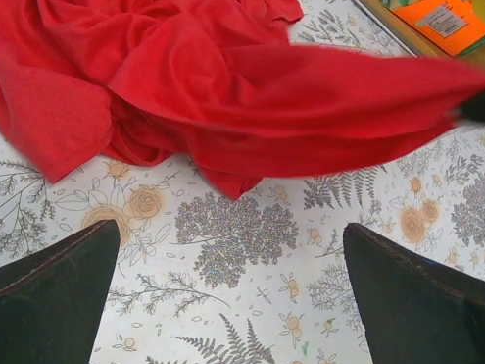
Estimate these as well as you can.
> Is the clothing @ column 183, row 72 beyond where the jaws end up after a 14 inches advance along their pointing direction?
No.
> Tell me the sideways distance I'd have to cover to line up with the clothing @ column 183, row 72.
1.6 inches to the left.
